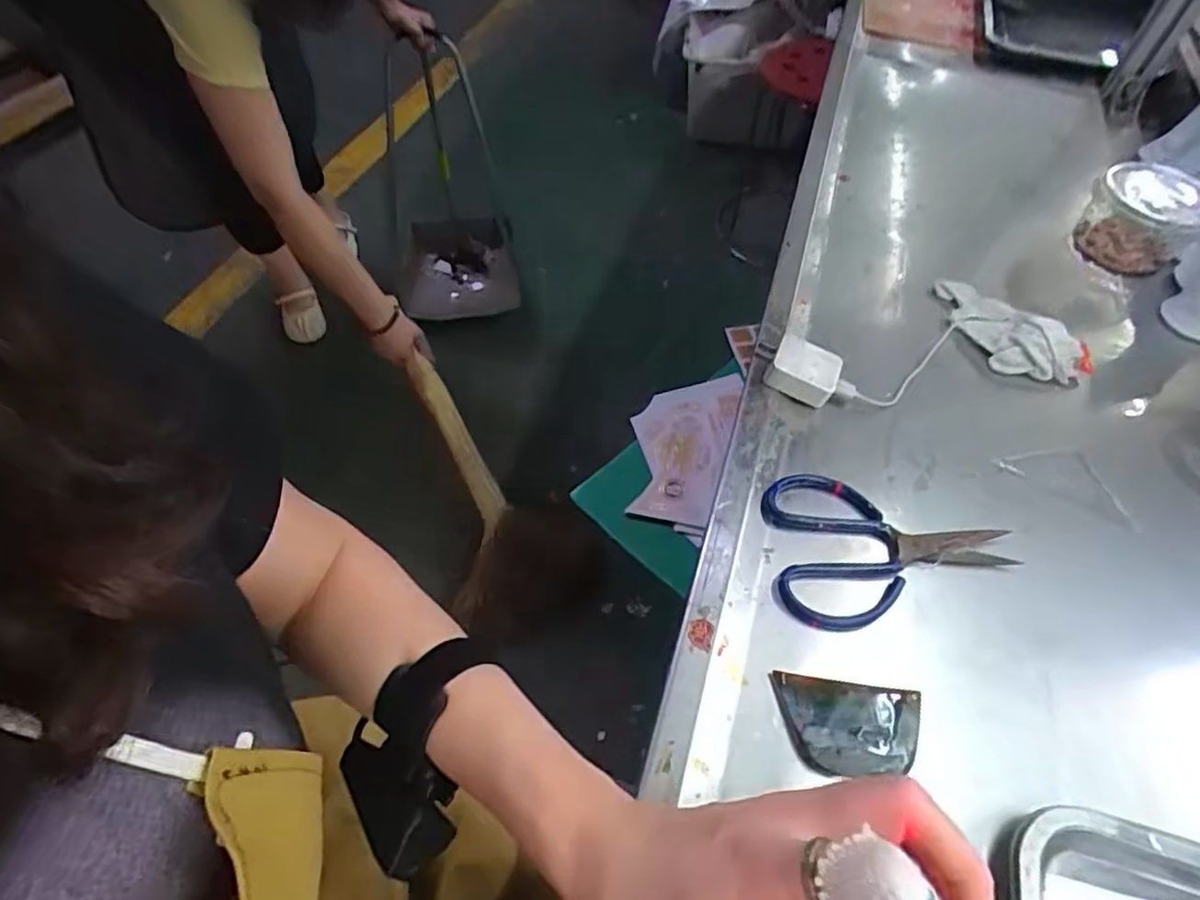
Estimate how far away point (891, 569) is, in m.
0.45
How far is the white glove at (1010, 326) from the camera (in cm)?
58.8
